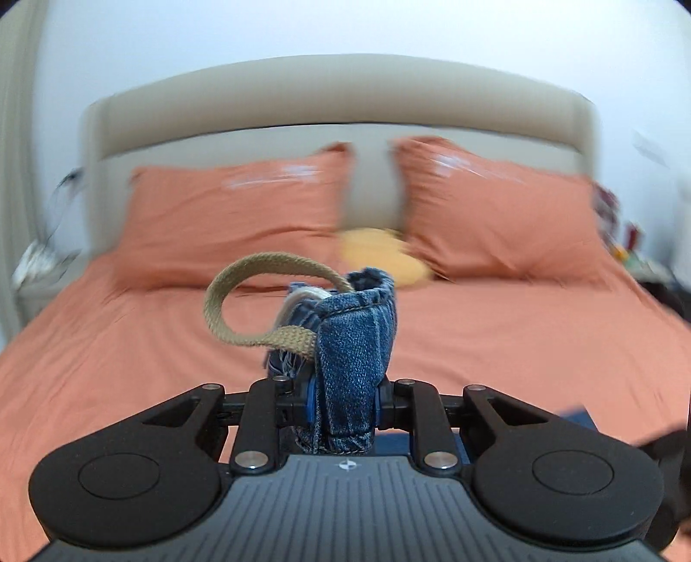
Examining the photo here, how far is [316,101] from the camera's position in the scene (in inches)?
32.88

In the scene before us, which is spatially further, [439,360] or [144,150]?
[144,150]

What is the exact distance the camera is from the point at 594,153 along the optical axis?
847mm

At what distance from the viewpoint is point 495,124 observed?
857mm

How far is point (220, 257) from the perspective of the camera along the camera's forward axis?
0.711 metres

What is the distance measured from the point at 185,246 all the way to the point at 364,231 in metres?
0.477

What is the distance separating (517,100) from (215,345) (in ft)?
3.693

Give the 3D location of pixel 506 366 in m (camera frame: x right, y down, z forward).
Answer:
(0.271, 0.126, 0.474)

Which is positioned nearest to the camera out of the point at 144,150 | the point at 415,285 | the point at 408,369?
the point at 408,369

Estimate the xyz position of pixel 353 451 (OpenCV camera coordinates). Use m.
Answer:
(0.004, 0.063, 0.116)

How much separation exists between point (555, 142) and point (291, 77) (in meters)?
0.928

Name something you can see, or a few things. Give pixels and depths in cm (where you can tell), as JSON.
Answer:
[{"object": "yellow cushion", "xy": [380, 255], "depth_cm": 78.5}, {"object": "orange sheet", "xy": [129, 346], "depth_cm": 52.1}, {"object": "blue jeans", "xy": [356, 346], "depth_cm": 10.9}, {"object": "tan woven belt", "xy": [214, 303]}, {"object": "beige headboard", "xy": [337, 100], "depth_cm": 83.2}]

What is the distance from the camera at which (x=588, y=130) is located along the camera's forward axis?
82.7cm

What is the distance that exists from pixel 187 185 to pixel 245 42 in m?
0.585

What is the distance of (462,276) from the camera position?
76.6 centimetres

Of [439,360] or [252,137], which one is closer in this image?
[439,360]

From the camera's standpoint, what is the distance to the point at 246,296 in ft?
2.281

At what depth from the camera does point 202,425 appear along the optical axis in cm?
7.1
